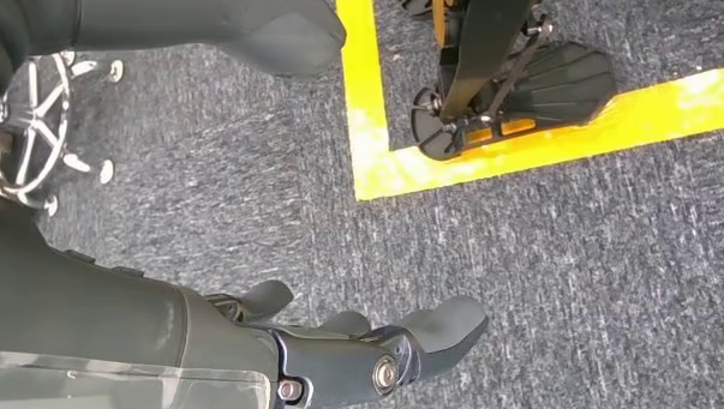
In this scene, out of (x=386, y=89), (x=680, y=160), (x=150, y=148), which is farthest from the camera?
(x=150, y=148)

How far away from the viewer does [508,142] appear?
0.660 m

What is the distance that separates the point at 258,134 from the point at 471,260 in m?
0.432

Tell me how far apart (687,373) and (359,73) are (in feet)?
1.840

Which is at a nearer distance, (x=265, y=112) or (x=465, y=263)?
(x=465, y=263)

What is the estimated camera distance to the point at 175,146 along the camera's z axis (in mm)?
1005

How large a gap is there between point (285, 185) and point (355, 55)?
0.237m

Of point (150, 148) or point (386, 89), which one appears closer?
point (386, 89)

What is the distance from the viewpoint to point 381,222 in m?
0.747

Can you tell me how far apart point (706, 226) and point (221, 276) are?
2.339ft

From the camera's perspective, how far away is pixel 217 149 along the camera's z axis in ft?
3.092

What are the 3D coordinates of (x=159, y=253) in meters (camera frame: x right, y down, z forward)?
(-0.398, 0.096, 1.003)

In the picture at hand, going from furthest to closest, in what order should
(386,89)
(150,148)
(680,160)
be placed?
(150,148), (386,89), (680,160)

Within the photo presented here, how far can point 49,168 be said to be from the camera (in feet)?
3.737

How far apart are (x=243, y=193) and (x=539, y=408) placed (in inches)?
22.18

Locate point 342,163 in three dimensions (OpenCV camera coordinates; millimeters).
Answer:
(-30, -63, 792)

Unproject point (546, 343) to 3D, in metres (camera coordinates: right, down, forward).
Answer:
(0.215, 0.162, 0.615)

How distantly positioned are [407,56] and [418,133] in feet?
0.418

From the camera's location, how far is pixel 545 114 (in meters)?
0.614

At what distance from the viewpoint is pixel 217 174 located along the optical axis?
93.6cm

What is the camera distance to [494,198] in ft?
2.177

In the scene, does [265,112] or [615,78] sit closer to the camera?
[615,78]

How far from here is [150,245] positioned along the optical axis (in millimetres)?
1020
